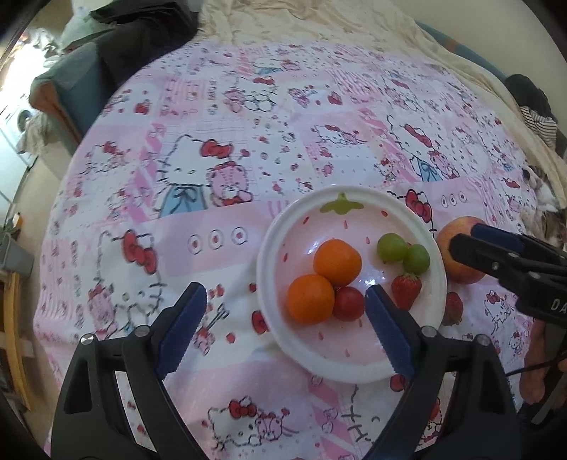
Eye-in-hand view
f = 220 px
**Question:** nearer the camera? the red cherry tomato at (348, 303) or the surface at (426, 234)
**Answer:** The red cherry tomato at (348, 303).

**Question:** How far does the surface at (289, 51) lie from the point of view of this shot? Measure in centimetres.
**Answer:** 47.3 cm.

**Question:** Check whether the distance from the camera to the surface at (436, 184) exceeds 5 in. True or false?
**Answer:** True.

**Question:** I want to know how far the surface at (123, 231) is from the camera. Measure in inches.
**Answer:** 6.9 in.

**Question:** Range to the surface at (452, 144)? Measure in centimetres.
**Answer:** 30.0 cm.

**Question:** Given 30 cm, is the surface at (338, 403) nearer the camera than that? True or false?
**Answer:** True.

